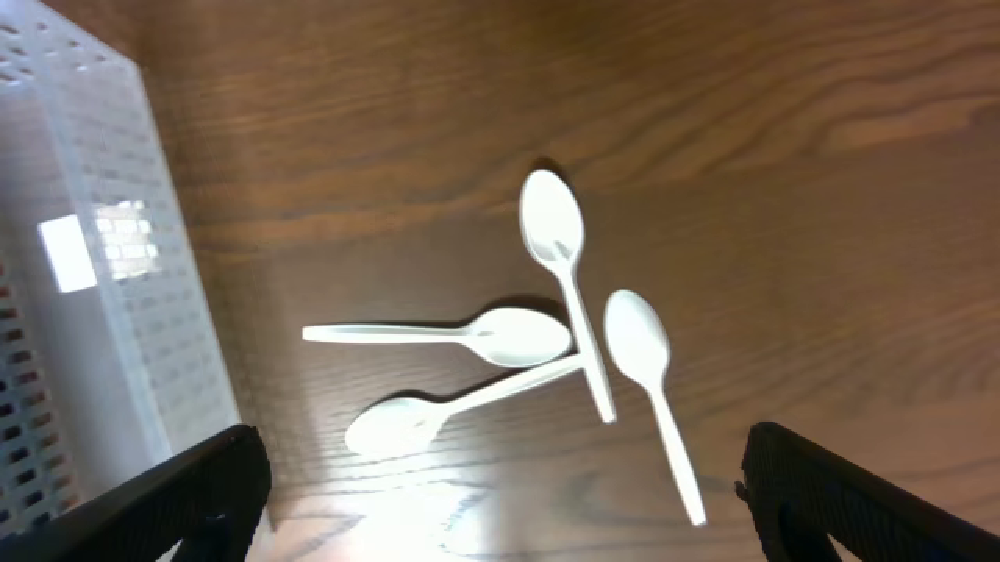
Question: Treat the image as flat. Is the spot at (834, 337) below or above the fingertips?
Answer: above

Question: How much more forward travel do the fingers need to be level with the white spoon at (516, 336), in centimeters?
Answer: 20.9 cm

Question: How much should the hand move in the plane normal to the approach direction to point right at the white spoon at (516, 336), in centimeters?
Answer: 1.2 cm to the right and 9.7 cm down

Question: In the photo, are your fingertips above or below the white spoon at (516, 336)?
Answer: below

